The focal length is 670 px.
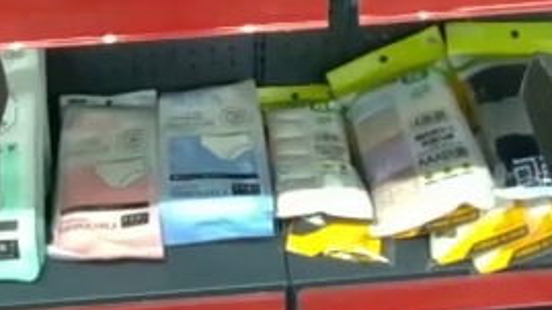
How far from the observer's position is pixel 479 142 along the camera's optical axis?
0.718 metres

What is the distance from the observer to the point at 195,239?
0.709 m

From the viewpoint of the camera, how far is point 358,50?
2.688 ft

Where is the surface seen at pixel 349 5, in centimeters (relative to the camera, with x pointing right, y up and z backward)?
(3.9, 8.2, -37.1)

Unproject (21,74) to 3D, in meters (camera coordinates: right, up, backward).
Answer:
(-0.263, 0.082, -0.671)

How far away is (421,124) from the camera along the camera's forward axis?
2.431 feet

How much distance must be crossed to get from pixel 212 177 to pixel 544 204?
32.5cm

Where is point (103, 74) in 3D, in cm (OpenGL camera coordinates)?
(-20.6, 9.5, -78.5)

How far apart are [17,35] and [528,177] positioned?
19.64 inches

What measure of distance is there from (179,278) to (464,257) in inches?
11.27

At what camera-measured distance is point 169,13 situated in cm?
35.6

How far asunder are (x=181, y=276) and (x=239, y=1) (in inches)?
15.76

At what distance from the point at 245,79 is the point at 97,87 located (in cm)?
17.8

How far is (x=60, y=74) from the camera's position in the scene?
30.53 inches

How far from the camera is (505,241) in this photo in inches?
27.20

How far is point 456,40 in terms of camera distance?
794 millimetres

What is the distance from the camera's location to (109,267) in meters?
0.693

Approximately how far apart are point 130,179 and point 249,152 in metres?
0.131
